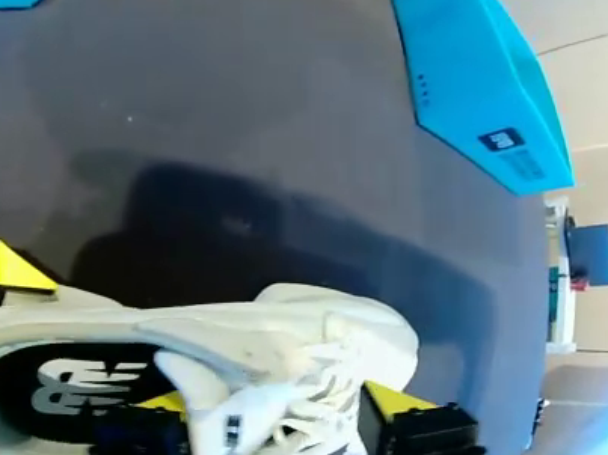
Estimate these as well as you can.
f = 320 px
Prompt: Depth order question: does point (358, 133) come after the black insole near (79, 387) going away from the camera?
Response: yep

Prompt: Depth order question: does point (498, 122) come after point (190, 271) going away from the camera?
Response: yep

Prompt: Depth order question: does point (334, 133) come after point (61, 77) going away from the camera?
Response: yep

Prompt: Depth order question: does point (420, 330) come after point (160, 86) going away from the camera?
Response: yep

